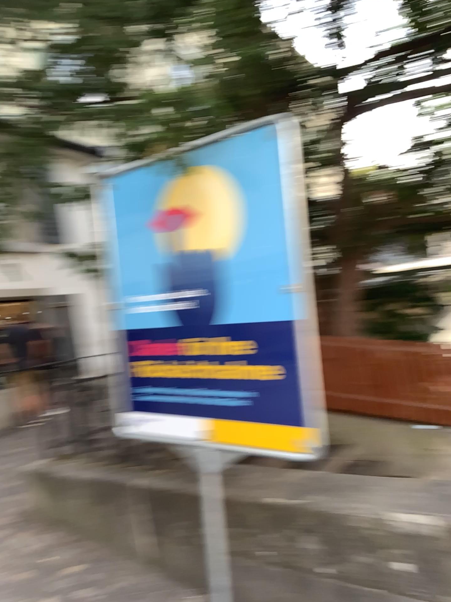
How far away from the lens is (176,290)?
7.25ft

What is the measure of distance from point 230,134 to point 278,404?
1.05 m

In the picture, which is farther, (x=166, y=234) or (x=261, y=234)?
(x=166, y=234)

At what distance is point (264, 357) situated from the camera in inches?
76.6

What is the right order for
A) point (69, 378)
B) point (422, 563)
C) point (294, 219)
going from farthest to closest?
point (69, 378), point (422, 563), point (294, 219)

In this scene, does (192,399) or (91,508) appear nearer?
(192,399)

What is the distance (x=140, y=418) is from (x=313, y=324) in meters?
1.02

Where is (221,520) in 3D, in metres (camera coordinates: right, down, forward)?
(-0.02, 1.21, 2.79)

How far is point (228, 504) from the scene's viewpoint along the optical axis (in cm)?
275

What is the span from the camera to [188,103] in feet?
5.99

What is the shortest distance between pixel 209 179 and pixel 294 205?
0.43m

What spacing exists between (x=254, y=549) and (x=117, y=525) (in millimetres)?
1222

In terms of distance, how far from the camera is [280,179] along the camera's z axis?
6.06 ft

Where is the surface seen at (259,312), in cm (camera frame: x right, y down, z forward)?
(13, 4, 195)

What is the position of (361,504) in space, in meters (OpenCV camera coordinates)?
(0.60, 0.90, 2.24)

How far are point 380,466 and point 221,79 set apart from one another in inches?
78.3

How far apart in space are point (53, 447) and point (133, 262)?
254cm

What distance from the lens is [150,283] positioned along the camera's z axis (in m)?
2.30

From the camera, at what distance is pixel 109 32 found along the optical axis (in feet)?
9.95

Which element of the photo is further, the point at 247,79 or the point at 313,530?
the point at 313,530

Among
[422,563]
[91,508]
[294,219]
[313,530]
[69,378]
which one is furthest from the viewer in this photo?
[69,378]

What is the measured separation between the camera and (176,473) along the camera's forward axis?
3.18 meters

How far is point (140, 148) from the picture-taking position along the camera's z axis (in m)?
2.45
